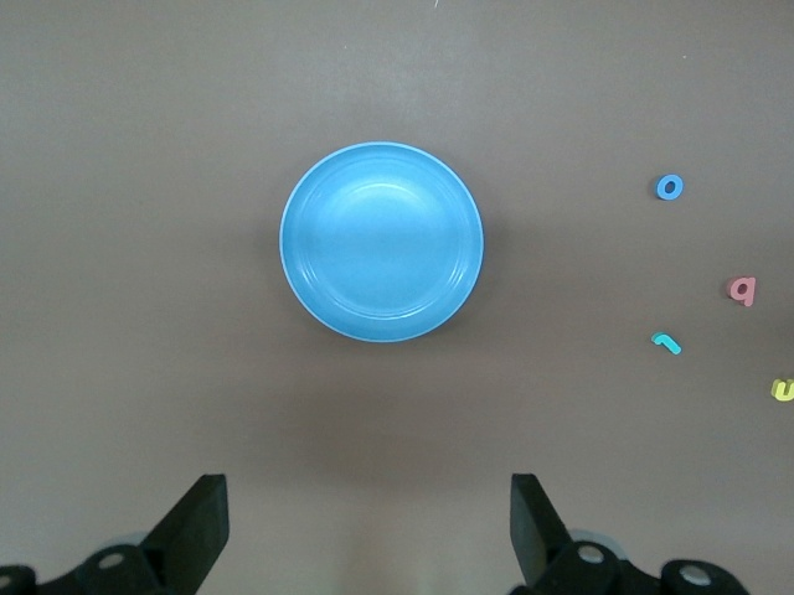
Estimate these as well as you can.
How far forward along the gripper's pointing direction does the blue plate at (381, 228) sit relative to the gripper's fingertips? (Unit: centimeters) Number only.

33

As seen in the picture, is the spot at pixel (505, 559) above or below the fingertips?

below

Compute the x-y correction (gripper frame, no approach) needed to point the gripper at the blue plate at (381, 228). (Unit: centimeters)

left: 1, up: 11

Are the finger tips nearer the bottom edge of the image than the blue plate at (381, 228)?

yes

